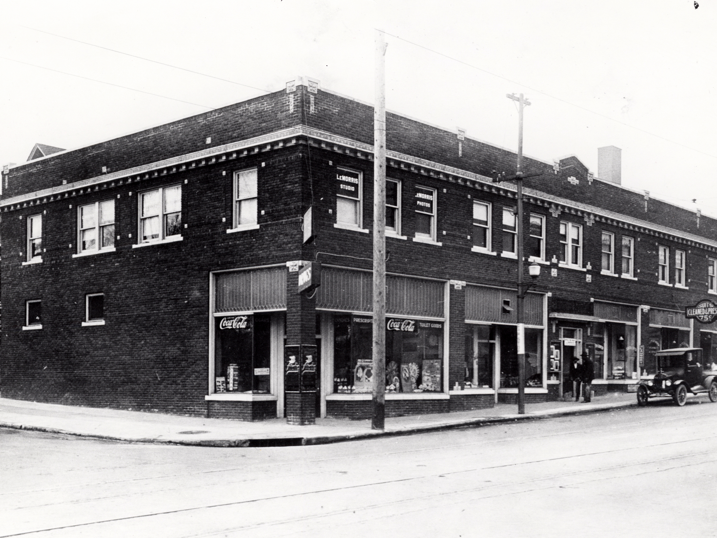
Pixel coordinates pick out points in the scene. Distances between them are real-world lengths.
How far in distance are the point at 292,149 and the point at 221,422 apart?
7088 millimetres

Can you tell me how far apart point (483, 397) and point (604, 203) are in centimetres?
1058

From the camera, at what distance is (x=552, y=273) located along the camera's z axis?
91.7 ft

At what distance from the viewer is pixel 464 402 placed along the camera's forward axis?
79.4 feet

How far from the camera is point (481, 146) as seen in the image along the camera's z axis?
83.0ft

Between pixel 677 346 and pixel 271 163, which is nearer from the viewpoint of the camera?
pixel 271 163

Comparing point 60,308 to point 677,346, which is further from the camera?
point 677,346

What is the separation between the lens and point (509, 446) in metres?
15.3

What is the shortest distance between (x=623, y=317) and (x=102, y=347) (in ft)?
64.6

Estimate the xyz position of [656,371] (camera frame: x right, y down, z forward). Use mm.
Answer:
(11141, 3834, 29698)

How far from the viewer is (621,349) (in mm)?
31495

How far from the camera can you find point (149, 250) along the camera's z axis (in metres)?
23.0

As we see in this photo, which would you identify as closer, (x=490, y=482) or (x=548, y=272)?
(x=490, y=482)

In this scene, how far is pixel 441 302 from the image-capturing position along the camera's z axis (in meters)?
23.6

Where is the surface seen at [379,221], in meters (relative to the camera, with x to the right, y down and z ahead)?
(0.47, -1.11, 18.36)

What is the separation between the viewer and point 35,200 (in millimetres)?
26318

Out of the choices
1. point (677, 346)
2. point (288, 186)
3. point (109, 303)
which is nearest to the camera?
point (288, 186)

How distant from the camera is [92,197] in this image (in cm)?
2468

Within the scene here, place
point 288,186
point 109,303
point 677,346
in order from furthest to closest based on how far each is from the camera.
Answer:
point 677,346, point 109,303, point 288,186

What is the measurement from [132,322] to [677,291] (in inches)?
925

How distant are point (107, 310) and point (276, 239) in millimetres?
7038

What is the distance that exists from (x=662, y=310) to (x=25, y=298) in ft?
82.1

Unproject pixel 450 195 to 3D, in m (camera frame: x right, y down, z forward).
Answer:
(2.77, -2.22, 23.92)
